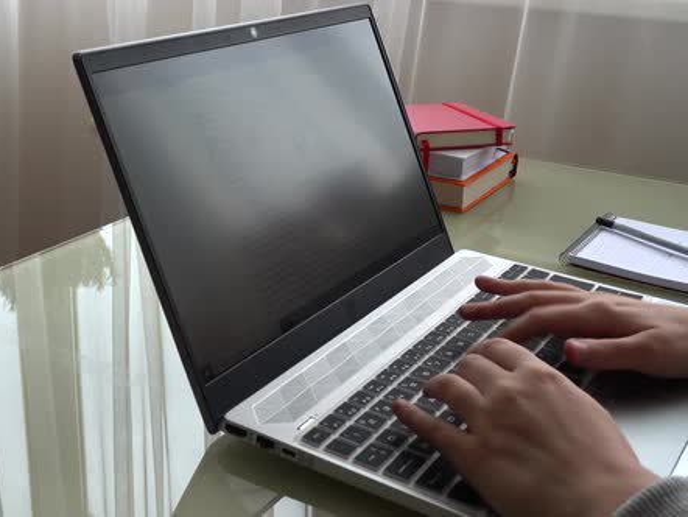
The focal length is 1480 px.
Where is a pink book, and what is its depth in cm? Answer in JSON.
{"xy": [458, 126], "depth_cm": 143.3}
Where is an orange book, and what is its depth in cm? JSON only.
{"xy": [473, 184], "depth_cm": 142.6}
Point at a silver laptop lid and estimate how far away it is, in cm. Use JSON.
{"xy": [265, 187], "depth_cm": 105.8}
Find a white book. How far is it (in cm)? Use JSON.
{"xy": [463, 161], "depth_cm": 139.8}
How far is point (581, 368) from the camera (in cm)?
103.9
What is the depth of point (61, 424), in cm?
99.9
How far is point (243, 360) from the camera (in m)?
0.99
